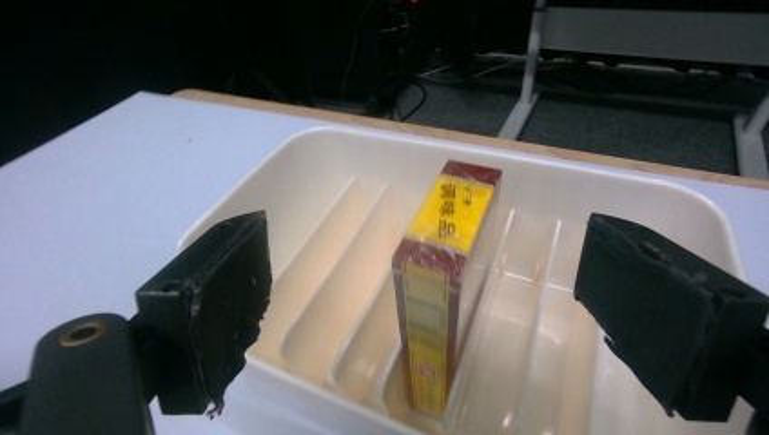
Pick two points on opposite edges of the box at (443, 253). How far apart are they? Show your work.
Physical span ≈ 9.6 cm
Opposite edges: (406, 375), (470, 165)
Apparent span = √((470 - 406)² + (375 - 165)²) = 220 px
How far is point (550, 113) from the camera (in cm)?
163.4
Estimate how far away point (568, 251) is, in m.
0.227
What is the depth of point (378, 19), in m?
1.465
